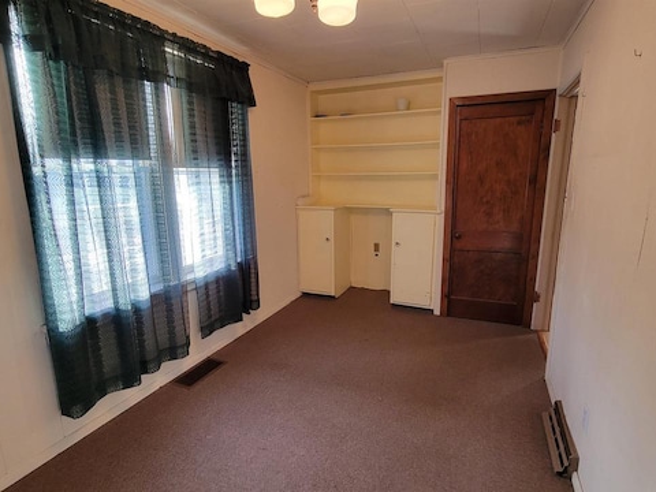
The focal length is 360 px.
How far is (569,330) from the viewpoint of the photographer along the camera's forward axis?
81.7 inches

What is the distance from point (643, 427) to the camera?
1099 millimetres

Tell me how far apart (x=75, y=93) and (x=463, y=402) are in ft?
9.02

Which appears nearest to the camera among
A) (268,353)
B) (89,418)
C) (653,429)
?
(653,429)

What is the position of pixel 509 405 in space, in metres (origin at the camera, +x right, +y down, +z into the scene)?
(1.13, 0.99, 2.28)

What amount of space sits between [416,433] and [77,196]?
2.15 m

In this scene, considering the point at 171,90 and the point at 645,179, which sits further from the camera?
the point at 171,90

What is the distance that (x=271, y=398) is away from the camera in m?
2.37

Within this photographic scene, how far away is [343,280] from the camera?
4364 millimetres

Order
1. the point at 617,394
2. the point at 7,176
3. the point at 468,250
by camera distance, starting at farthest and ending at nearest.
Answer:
the point at 468,250, the point at 7,176, the point at 617,394

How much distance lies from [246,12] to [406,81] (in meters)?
2.00

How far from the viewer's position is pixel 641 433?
3.61 ft

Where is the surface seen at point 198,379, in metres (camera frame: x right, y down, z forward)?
(-0.91, 0.94, 2.57)

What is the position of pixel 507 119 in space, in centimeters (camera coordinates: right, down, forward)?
(157, -110, 319)

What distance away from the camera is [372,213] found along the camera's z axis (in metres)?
4.32

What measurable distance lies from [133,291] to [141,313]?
150 mm

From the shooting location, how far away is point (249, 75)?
303 cm

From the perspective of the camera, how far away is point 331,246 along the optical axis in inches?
157

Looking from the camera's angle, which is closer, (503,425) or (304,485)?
(304,485)

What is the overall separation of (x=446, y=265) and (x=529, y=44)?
6.50 feet

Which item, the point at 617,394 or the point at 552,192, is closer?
the point at 617,394

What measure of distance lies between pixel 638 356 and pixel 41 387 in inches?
98.4

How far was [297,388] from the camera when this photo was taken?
2468mm
